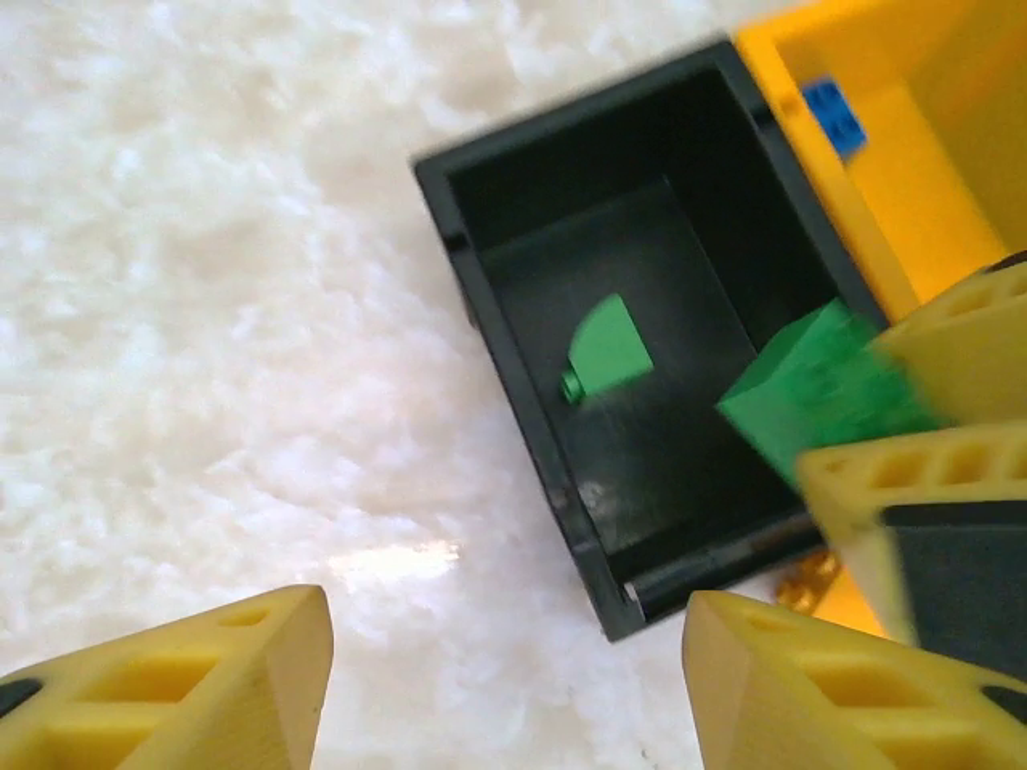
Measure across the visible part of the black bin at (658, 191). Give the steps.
Physical size ≈ 17.6 cm
Edge pixels: (582, 97), (780, 560)
Size in the image = √((780 - 582)² + (560 - 97)²) = 504 px
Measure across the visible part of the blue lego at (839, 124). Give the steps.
Physical size ≈ 3.3 cm
Edge pixels: (815, 82), (855, 151)
Size in the image = √((855 - 815)² + (151 - 82)²) = 80 px
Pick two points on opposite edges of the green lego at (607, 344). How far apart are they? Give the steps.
Physical size ≈ 2.9 cm
Edge pixels: (569, 362), (636, 331)
Size in the image = √((636 - 569)² + (362 - 331)²) = 74 px
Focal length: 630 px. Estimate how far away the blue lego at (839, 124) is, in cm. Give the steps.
Depth = focal length · physical size / size in the image = 630 · 3.3 / 80 = 26.0 cm
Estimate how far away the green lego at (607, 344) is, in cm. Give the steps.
Depth = focal length · physical size / size in the image = 630 · 2.9 / 74 = 24.7 cm
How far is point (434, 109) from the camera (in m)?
0.305
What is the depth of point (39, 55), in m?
0.322
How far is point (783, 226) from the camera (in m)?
0.216
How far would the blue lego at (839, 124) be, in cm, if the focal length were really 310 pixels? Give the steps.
Depth = focal length · physical size / size in the image = 310 · 3.3 / 80 = 12.8 cm
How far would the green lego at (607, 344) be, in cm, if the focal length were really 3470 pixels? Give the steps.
Depth = focal length · physical size / size in the image = 3470 · 2.9 / 74 = 136.0 cm
